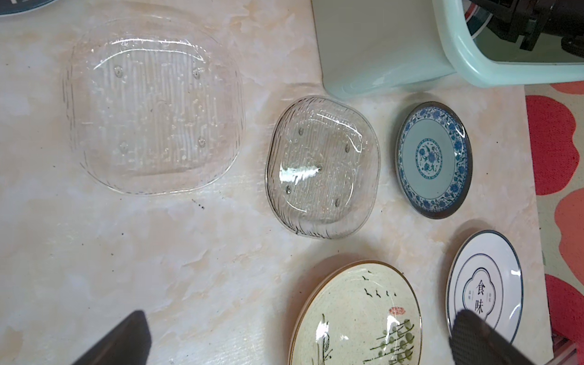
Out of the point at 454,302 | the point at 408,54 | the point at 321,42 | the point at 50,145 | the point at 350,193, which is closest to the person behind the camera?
the point at 408,54

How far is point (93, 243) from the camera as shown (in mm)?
271

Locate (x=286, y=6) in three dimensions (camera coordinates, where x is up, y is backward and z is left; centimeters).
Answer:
(18.9, -33.8, 0.6)

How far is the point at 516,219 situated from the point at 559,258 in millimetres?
172

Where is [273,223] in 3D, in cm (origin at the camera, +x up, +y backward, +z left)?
(-4.0, -34.0, 1.9)

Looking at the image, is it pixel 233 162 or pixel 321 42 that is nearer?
pixel 233 162

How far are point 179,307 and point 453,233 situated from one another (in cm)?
38.2

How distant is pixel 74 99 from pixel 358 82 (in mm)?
254

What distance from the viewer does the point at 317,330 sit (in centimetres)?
36.0

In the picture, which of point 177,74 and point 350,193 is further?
point 350,193

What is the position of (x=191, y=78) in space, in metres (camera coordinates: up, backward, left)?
(0.096, -0.298, 0.097)

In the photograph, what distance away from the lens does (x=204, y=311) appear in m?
0.312

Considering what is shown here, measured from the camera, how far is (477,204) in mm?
488

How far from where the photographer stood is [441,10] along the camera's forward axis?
18.0cm

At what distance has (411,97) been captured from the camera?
425 millimetres

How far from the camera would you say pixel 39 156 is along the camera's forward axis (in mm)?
252

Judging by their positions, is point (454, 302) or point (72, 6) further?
point (454, 302)

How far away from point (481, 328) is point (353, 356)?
334 millimetres

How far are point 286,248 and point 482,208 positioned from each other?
0.345 m

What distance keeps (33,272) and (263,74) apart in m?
0.252

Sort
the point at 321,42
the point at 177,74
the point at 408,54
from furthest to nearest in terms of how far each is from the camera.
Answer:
the point at 321,42 → the point at 177,74 → the point at 408,54

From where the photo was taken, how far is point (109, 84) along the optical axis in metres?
0.269

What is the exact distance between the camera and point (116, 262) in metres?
0.279
